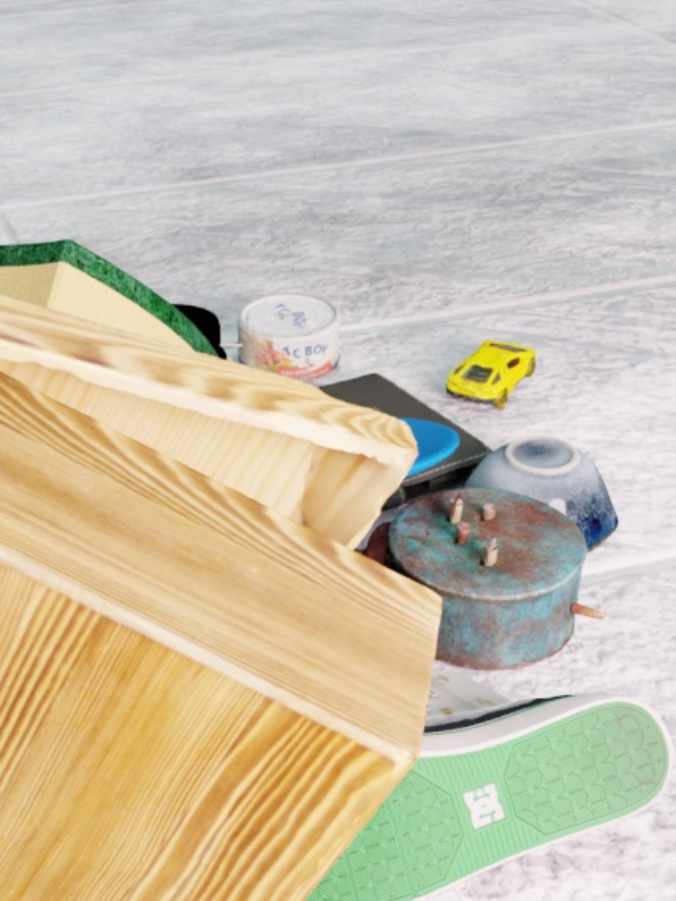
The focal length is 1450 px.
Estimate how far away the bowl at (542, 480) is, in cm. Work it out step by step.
Edges: (486, 456), (618, 523)
Actual size ≈ 10.0 cm
Apparent size = √((618 − 486)² + (523 − 456)²) = 148 px
Distance from the camera = focal length × actual size ÷ apparent size = 1450 × 10.0 ÷ 148 = 98.0 cm
